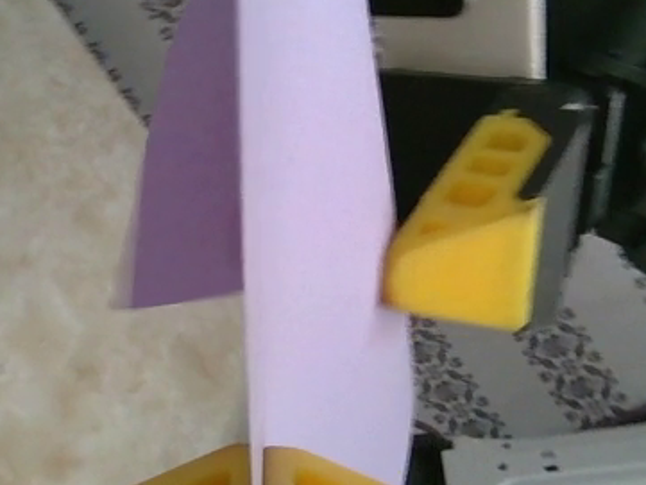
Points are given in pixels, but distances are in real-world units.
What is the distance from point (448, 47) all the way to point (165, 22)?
1.798ft

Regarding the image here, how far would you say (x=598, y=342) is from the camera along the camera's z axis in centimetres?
77.5

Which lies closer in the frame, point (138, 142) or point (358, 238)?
point (358, 238)

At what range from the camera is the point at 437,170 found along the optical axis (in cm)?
22.6

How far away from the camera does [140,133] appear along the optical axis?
659 millimetres

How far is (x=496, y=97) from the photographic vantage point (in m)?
0.211

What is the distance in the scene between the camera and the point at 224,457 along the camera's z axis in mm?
86

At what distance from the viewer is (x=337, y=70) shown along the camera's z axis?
0.383 feet

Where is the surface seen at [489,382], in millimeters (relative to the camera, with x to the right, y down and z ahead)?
(186, 157, 818)

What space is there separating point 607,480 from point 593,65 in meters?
0.288

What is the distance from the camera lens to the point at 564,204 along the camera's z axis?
179mm

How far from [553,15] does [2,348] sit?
0.341 meters

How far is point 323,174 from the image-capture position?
12.0 centimetres

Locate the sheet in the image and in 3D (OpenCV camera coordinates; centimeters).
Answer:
[306, 149], at (-0.3, -1.5, 11.3)

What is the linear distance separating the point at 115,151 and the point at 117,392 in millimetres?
233

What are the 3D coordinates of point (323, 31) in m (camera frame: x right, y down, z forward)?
(0.000, -0.033, 0.110)

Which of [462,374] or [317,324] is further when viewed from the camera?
[462,374]
